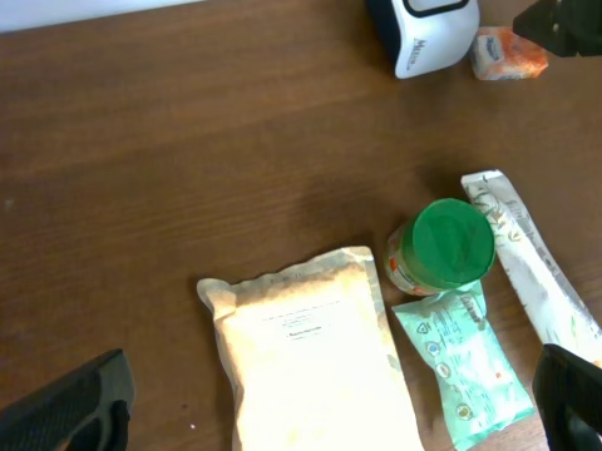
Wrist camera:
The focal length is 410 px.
### Which side of the packet located at [305, 342], right or left from the camera's view, is farther from the teal pouch for a hand to reach in?
Left

### Hit the teal pouch sideways toward the nearest side edge of the frame. Which way is that, right or left?
Right

